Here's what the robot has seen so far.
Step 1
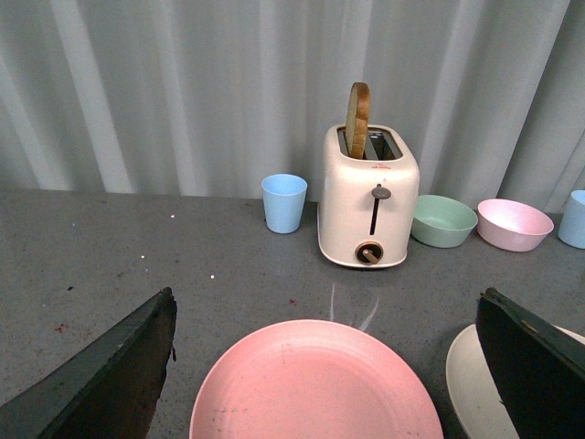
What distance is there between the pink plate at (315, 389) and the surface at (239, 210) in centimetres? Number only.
40.2

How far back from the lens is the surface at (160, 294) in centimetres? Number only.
9.4

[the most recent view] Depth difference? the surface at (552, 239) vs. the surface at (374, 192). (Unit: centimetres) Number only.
19.7

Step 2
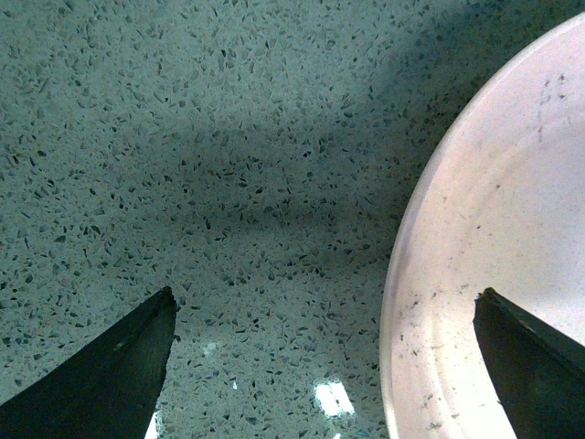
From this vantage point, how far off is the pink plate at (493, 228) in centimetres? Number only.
13.6

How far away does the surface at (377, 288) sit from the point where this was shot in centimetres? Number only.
13.4

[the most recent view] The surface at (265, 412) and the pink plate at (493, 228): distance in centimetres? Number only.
10.7

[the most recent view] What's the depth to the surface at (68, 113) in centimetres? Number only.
12.0

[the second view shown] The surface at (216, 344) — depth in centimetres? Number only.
12.6

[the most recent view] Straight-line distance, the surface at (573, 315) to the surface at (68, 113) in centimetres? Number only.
19.8

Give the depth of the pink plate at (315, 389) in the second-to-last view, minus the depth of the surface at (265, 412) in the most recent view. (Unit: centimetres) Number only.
25.9

